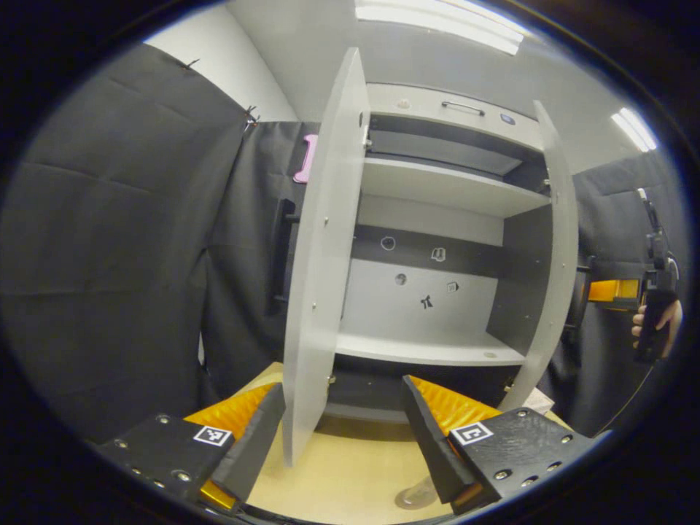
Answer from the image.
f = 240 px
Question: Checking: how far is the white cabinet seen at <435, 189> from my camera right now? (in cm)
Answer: Approximately 59.0 cm

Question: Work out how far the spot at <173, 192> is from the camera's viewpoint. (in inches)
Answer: Approximately 27.3 in

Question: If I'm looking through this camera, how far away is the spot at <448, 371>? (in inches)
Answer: Approximately 27.3 in

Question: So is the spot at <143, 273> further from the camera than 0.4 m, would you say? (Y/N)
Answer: Y

